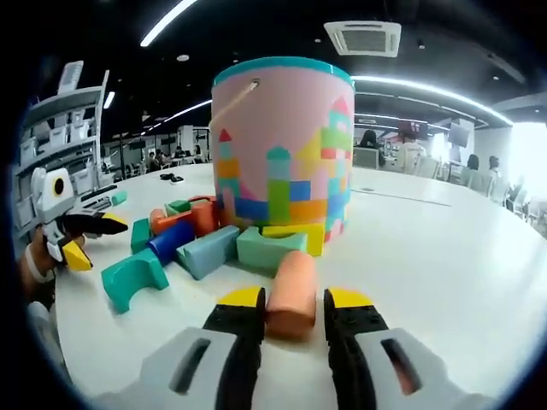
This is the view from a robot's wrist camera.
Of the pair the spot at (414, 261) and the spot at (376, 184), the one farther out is the spot at (376, 184).
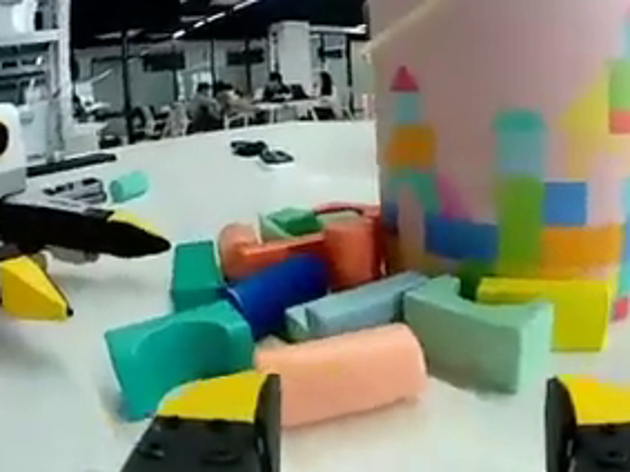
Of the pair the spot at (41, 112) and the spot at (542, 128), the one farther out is the spot at (41, 112).
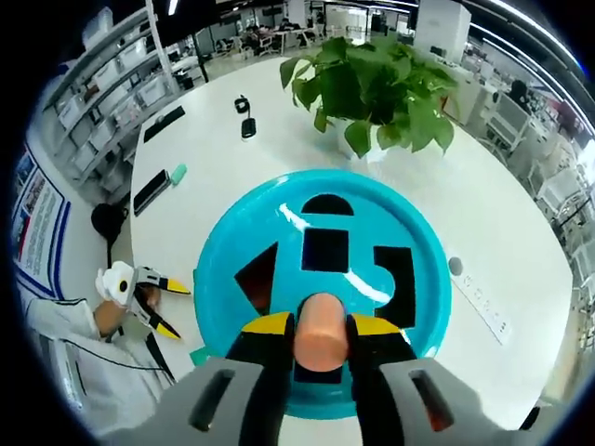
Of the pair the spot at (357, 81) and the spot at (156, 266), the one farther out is the spot at (156, 266).
